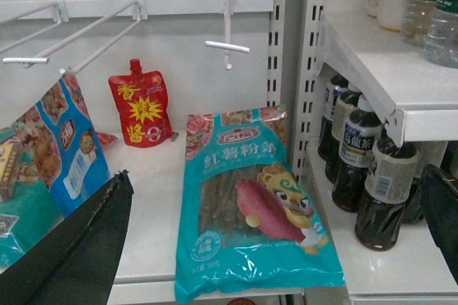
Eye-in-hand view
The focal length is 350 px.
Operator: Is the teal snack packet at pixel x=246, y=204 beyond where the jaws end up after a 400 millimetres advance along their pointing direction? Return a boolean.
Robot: False
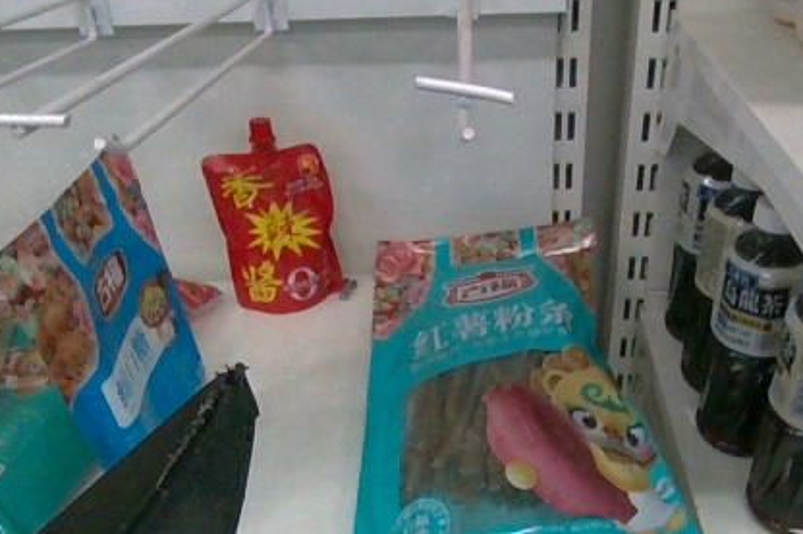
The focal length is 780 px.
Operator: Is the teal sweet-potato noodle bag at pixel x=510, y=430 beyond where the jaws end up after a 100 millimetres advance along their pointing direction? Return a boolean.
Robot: True
